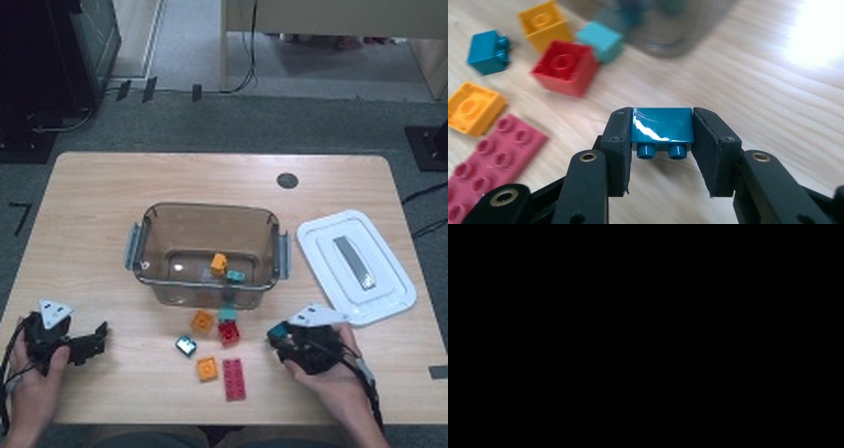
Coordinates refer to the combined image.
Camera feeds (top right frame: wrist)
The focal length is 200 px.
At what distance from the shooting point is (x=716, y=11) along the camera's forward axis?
174 mm

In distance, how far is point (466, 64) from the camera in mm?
171

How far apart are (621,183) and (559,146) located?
75 millimetres

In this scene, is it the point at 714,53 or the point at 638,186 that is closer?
the point at 638,186

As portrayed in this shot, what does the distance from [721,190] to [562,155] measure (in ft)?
0.319

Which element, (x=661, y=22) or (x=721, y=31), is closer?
(x=661, y=22)

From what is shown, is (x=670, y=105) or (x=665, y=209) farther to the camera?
(x=670, y=105)

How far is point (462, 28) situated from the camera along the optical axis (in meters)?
0.193

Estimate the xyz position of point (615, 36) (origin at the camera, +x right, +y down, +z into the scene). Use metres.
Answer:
(-0.022, -0.056, 0.151)

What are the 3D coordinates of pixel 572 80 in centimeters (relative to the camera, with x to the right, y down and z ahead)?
(-4.5, -2.0, 12.6)

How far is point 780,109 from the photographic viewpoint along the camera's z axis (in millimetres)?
130

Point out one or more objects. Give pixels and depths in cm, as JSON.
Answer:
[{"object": "teal brick", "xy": [661, 124], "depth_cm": 8.5}]

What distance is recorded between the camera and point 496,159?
0.118 metres

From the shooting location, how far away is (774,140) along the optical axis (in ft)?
0.399

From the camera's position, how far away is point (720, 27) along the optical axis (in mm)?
167

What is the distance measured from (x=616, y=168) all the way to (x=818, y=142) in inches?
4.80

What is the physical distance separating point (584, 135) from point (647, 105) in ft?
0.151

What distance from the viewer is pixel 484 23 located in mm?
194
